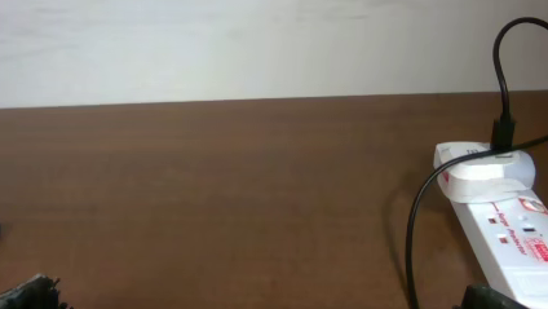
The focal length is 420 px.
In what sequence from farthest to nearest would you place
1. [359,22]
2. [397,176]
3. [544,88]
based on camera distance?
[544,88], [359,22], [397,176]

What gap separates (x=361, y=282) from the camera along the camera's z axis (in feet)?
1.036

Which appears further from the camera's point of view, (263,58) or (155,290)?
(263,58)

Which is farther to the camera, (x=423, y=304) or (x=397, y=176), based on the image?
(x=397, y=176)

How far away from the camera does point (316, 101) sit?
2.000ft

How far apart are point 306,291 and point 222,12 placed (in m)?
0.402

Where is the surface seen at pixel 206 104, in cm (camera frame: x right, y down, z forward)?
(-10.1, -7.5, 62.1)

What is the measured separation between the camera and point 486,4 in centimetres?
55.0

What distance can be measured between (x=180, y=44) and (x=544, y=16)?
491 mm

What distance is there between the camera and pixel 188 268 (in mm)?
336

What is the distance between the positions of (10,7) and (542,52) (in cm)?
74.3

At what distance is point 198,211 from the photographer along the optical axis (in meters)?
0.400

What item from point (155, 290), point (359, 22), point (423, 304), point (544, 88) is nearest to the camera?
point (423, 304)

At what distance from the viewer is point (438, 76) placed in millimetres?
601

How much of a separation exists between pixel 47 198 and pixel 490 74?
0.590 metres

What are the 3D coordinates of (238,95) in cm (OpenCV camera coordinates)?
(-5.4, -8.9, 62.7)

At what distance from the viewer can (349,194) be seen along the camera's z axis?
0.411m

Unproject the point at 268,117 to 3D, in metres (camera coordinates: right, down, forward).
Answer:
(-0.008, -0.051, 0.574)

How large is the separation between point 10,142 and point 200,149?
0.265 m

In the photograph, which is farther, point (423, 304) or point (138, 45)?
point (138, 45)

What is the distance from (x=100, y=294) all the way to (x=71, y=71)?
41.7cm

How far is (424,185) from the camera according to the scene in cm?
34.4

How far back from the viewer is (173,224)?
15.14 inches
